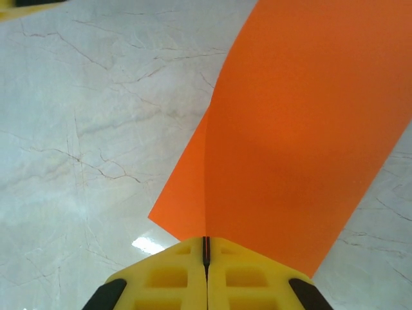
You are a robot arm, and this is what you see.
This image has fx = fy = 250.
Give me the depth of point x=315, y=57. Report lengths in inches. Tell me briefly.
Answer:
Roughly 5.4 inches.
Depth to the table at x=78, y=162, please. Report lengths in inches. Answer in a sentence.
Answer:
I'd estimate 7.0 inches.
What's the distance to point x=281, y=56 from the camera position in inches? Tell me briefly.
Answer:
About 5.6 inches from the camera.
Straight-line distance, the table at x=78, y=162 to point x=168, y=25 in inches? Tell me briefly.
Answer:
Roughly 4.5 inches in a straight line.
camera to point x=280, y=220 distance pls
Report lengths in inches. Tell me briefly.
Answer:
5.2 inches, roughly.
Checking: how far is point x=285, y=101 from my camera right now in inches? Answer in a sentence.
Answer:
The camera is 5.5 inches from point x=285, y=101.
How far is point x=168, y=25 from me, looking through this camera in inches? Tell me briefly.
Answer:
Roughly 6.6 inches from the viewpoint.
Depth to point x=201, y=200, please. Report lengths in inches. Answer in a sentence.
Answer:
It's roughly 5.9 inches from the lens.
